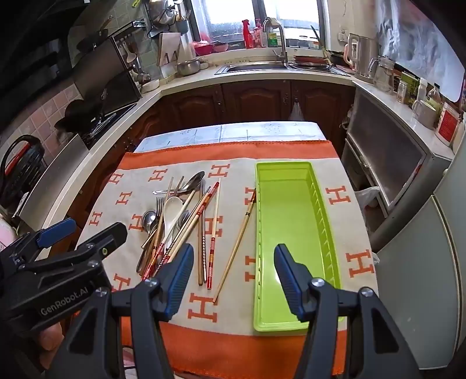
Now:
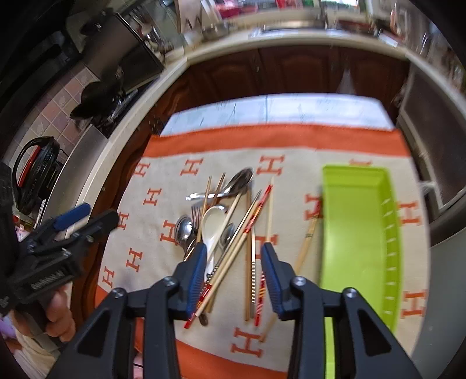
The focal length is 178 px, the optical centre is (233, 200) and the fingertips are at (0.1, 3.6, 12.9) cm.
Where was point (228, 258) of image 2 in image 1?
[183, 234]
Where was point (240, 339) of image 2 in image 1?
[195, 304]
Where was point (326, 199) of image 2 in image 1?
[258, 189]
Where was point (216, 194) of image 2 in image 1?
[176, 191]
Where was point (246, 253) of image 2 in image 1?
[198, 230]
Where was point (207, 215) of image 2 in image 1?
[168, 203]
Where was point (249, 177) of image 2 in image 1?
[202, 177]
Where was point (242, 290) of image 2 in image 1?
[195, 259]
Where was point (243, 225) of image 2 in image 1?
[196, 209]
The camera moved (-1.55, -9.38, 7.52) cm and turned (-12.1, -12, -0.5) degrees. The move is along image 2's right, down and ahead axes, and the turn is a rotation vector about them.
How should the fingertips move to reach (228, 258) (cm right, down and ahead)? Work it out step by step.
Match in image 1: (183, 234)
Lens distortion: small
Without the rotation = (183, 234) rotated by (12.1, 12, 0.5) degrees = (222, 195)
Parallax in y = 195 - 258 = -63 px
Pixels from centre = 195 - 200 = -5 px
Depth = (focal length * move down - pixels from centre * move ahead) / parallax = (178 * (-9.38) - (-5) * 7.52) / (-63) = (-1669.64 - (-37.6)) / (-63) = -1632.04 / (-63) = 25.9 cm
Right of the camera ≈ -0.8 cm
Down from the camera ≈ 8.7 cm
Offset = (right, down, depth) - fingertips = (-0.8, 8.7, 25.9) - (0.1, 3.6, 12.9) = (-0.9, 5.1, 13.0) cm
Between the fingers? no
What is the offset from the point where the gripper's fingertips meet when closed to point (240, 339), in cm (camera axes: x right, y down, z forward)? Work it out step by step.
Match in image 1: (195, 304)
Lens distortion: too large to triangulate
Estimated depth ≈ 20.0 cm
Right of the camera ≈ 0.9 cm
Down from the camera ≈ 20.0 cm
Offset = (right, down, depth) - fingertips = (0.9, 20.0, 20.0) - (0.1, 3.6, 12.9) = (0.8, 16.4, 7.1) cm
Between the fingers? no
